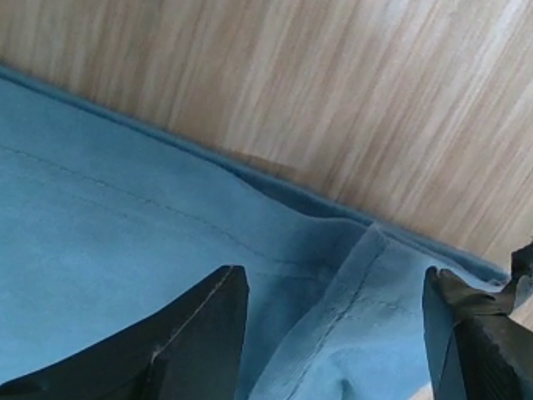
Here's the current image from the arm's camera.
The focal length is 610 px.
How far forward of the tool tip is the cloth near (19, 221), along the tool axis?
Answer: 0.014 m.
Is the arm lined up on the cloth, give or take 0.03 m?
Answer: No.
